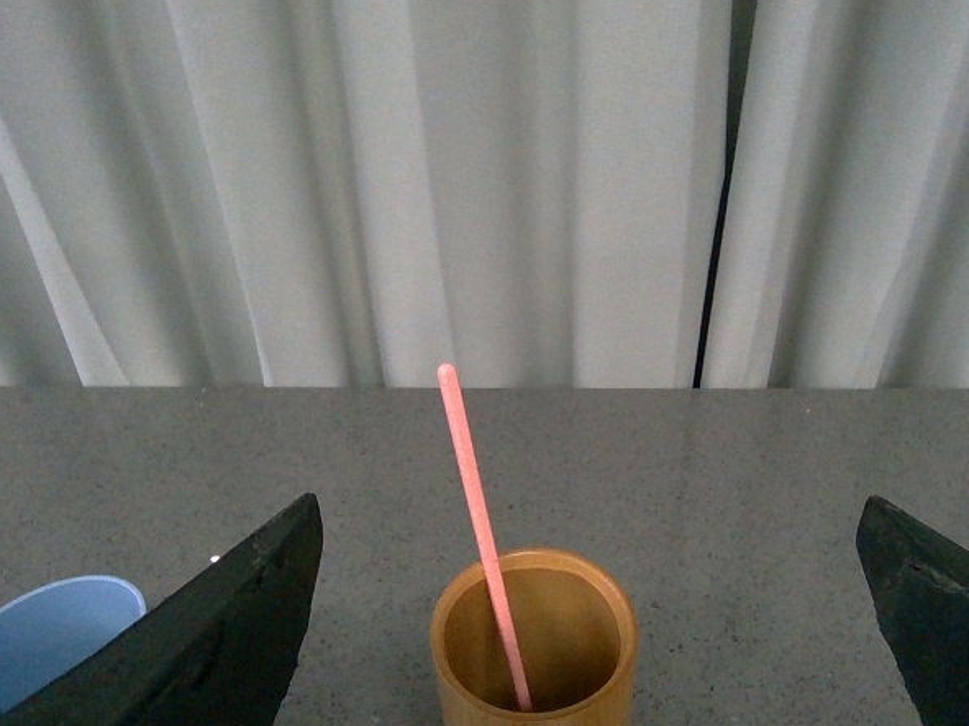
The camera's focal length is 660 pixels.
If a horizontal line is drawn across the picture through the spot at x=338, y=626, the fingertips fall above it.
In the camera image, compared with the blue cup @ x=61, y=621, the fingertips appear higher.
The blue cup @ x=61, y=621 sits 32 centimeters from the gripper's fingertips.
